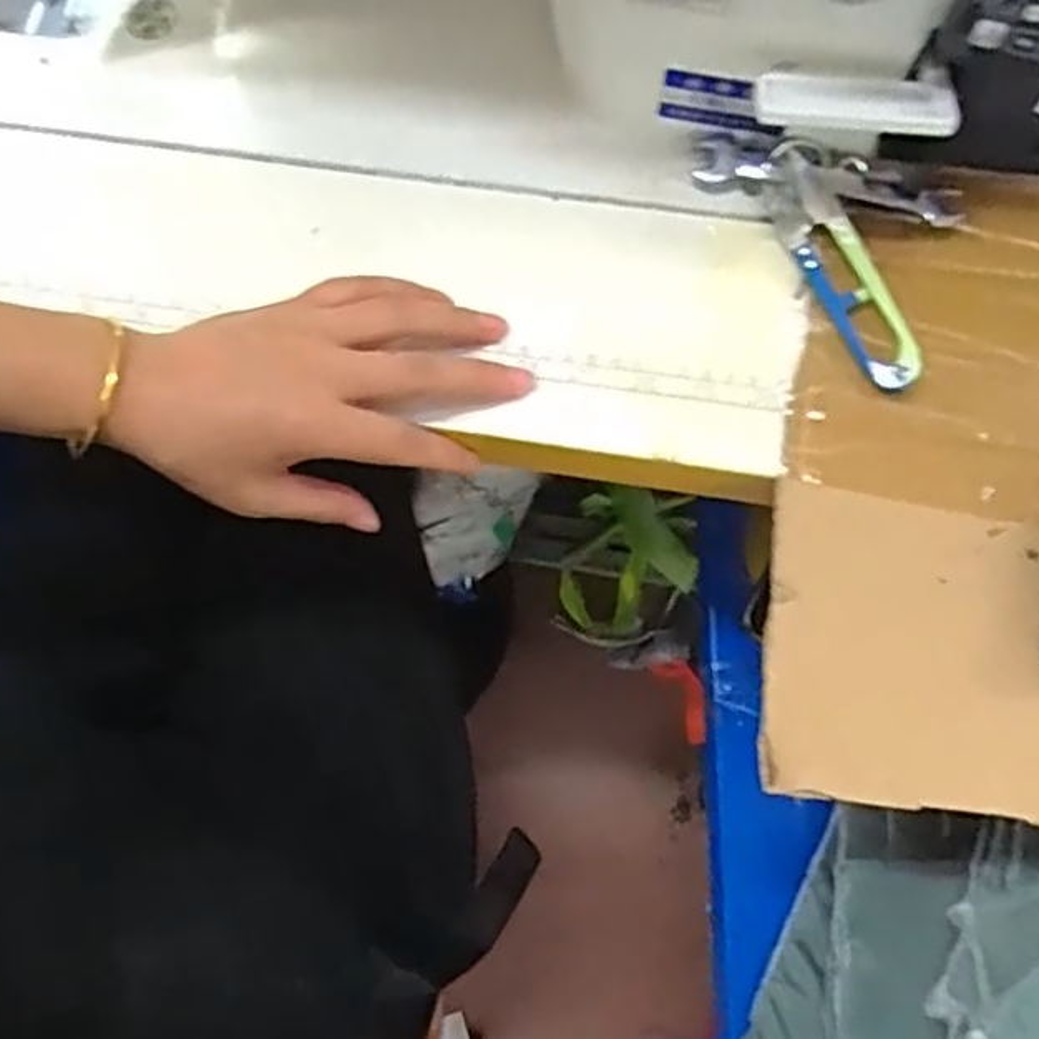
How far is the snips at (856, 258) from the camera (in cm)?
41.0
